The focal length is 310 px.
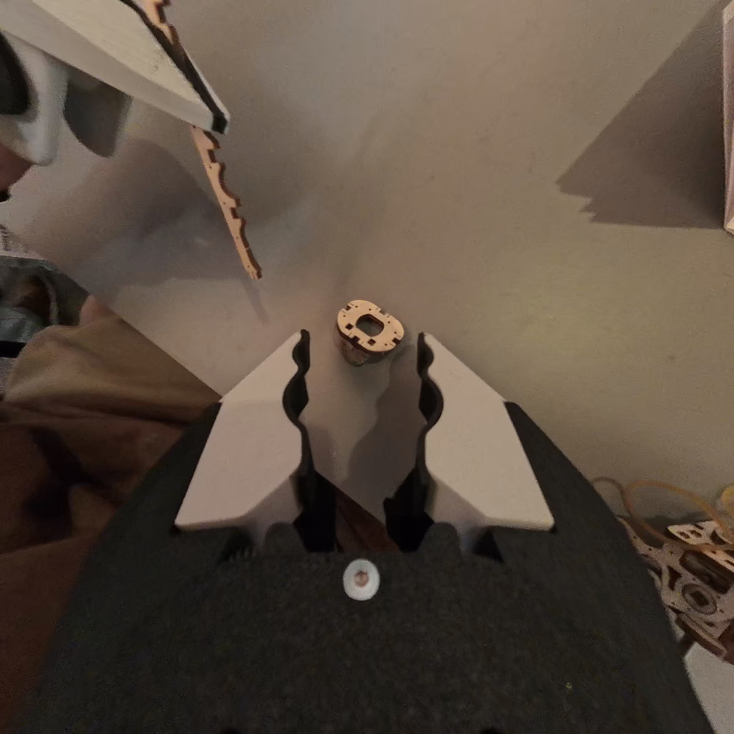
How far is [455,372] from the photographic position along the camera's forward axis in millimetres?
105

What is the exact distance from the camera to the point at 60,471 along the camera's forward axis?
0.623 feet

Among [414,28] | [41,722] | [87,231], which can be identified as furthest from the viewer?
[87,231]

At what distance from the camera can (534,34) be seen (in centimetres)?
16.6

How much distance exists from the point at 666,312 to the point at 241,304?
0.223 meters

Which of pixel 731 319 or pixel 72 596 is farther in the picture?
pixel 731 319

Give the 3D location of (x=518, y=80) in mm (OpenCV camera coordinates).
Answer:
(82, -155, 166)

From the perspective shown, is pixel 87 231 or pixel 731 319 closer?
pixel 731 319

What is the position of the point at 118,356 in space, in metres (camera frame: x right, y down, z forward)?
(-0.189, -0.008, 0.234)

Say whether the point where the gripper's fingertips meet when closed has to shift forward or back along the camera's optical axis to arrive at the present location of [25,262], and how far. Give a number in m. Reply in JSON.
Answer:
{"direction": "forward", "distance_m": 0.845}

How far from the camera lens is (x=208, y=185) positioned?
0.194m

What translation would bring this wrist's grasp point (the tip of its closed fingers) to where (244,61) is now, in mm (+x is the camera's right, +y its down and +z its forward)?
(-77, -179, 43)

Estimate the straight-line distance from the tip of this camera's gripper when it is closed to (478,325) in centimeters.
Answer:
6.1

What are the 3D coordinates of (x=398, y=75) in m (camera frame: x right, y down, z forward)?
(0.018, -0.168, 0.178)

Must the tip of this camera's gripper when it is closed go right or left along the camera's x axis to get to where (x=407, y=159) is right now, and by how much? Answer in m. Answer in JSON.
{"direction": "right", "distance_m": 0.024}

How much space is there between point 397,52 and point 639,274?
0.597 feet

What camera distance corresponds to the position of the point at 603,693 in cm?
3.9

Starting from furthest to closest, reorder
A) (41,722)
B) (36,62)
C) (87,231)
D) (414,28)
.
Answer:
(87,231) → (414,28) → (36,62) → (41,722)

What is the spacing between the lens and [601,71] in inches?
6.26

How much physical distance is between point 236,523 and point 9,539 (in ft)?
0.562

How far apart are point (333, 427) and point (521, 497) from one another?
0.118 m

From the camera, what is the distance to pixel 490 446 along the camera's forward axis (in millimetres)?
78

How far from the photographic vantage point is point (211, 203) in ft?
0.635

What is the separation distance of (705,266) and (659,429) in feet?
0.264

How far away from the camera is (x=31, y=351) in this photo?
0.258 m

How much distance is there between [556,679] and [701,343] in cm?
17.7

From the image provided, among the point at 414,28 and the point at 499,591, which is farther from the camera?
the point at 414,28
